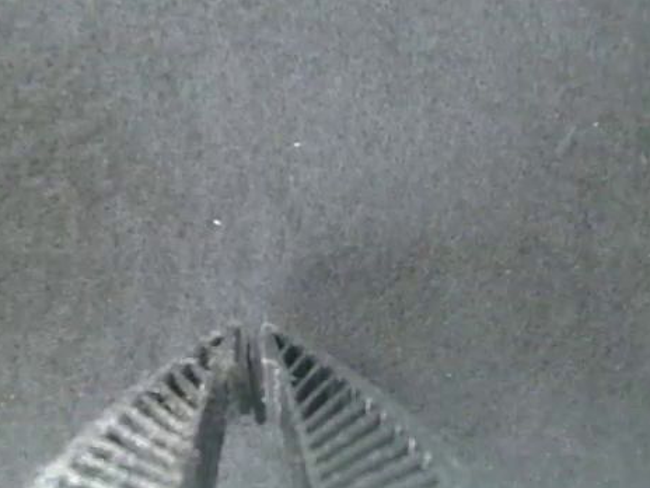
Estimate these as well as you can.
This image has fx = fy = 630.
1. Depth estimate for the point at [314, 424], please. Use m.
around 0.099 metres
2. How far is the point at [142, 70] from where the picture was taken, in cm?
around 13.7 centimetres
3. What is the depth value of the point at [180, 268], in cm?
around 14.0 centimetres
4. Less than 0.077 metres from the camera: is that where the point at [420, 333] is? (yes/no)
no
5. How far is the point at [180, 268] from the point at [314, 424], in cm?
around 5.6 centimetres
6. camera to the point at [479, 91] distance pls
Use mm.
around 140 millimetres
